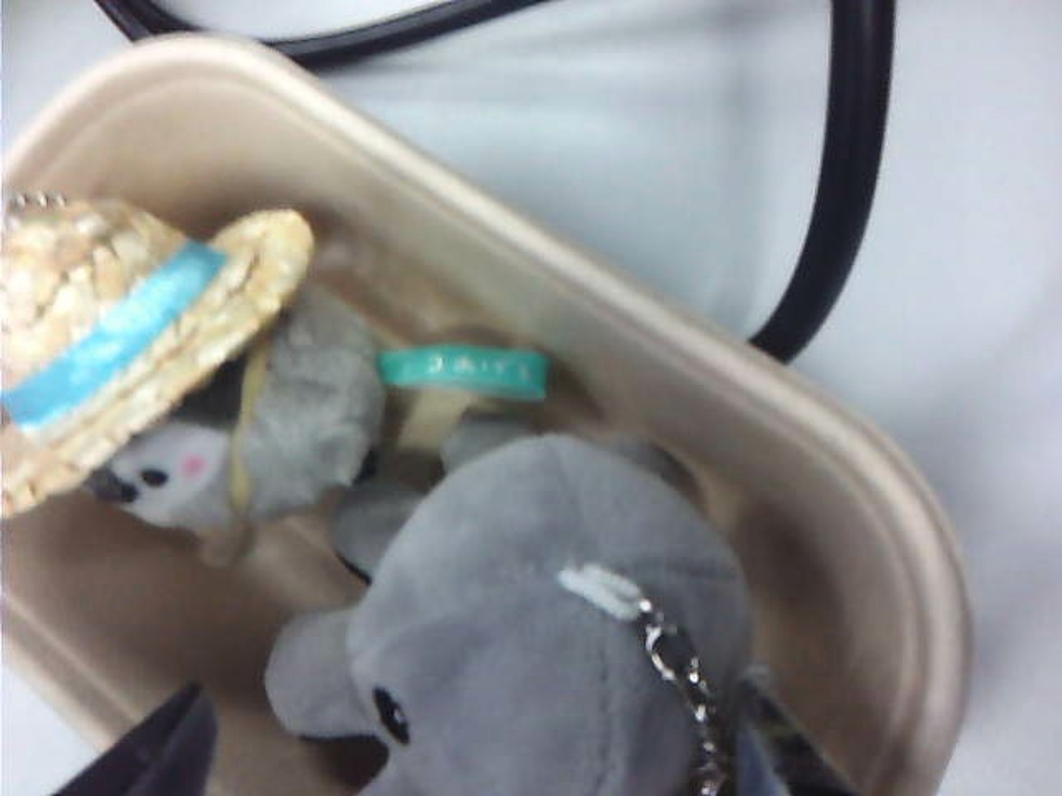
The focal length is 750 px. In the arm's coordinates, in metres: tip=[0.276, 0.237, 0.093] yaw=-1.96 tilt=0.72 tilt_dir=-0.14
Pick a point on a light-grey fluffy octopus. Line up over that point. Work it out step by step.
Light-grey fluffy octopus: at (531, 630)
Spot straight below the gripper: (470, 689)
Error right in the image ≈ 0.008 m
Error up in the image ≈ 0.007 m
Image right, in the arm's axes = (cos(yaw), sin(yaw)) = (cos(-1.96), sin(-1.96)) = (-0.379, -0.925)
Image up, in the arm's axes = (-sin(yaw), cos(yaw)) = (0.925, -0.379)
Move = error right × image right + error up × image up = 0.008 × (-0.379, -0.925) + 0.007 × (0.925, -0.379) = (0.003, -0.010) m
Goal = tip + move = (0.276, 0.237) + (0.003, -0.010) = (0.279, 0.227) m
Length of the move = √(0.003² + (-0.010)²) = 0.010 m
Lined up before moving (within 0.02 m)? 0.010 < 0.02, so yes
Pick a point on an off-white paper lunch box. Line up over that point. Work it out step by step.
Off-white paper lunch box: at (863, 499)
Spot straight below the gripper: (470, 689)
Error right in the image ≈ 0.050 m
Error up in the image ≈ 0.025 m
Image right, in the arm's axes = (cos(yaw), sin(yaw)) = (cos(-1.96), sin(-1.96)) = (-0.379, -0.925)
Image up, in the arm's axes = (-sin(yaw), cos(yaw)) = (0.925, -0.379)
Move = error right × image right + error up × image up = 0.050 × (-0.379, -0.925) + 0.025 × (0.925, -0.379) = (0.004, -0.056) m
Goal = tip + move = (0.276, 0.237) + (0.004, -0.056) = (0.280, 0.181) m
Length of the move = √(0.004² + (-0.056)²) = 0.056 m
Lined up before moving (within 0.02 m)? 0.056 ≥ 0.02, so no
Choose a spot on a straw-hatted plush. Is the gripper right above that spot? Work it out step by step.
Straw-hatted plush: at (135, 367)
Spot straight below the gripper: (470, 689)
Error right in the image ≈ -0.053 m
Error up in the image ≈ 0.042 m
Image right, in the arm's axes = (cos(yaw), sin(yaw)) = (cos(-1.96), sin(-1.96)) = (-0.379, -0.925)
Image up, in the arm's axes = (-sin(yaw), cos(yaw)) = (0.925, -0.379)
Move = error right × image right + error up × image up = -0.053 × (-0.379, -0.925) + 0.042 × (0.925, -0.379) = (0.059, 0.033) m
Goal = tip + move = (0.276, 0.237) + (0.059, 0.033) = (0.335, 0.270) m
Length of the move = √(0.059² + 0.033²) = 0.068 m
Lined up (within 0.02 m)? 0.068 ≥ 0.02, so no
